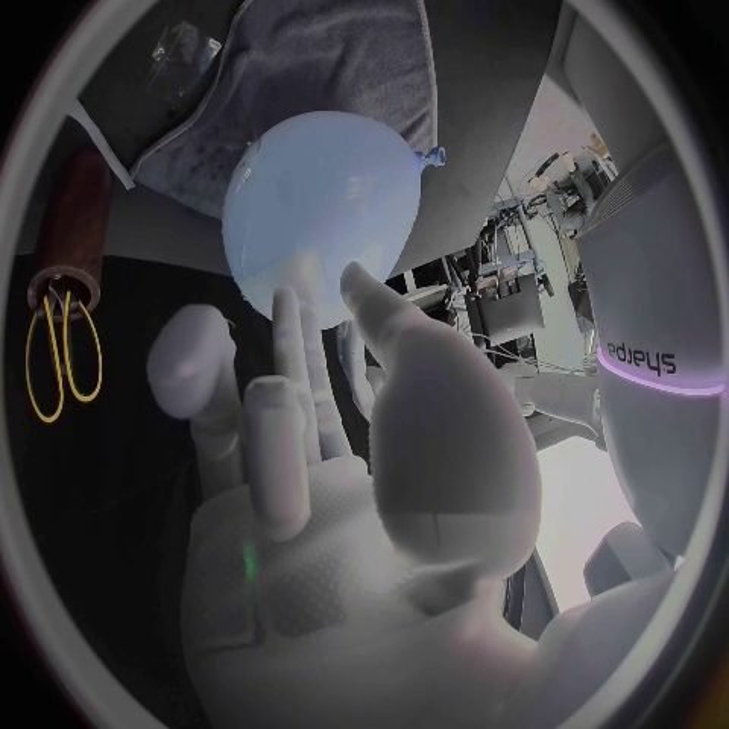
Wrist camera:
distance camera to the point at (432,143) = 21.1 cm
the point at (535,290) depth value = 112.3 cm
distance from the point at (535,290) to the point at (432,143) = 150.4 cm
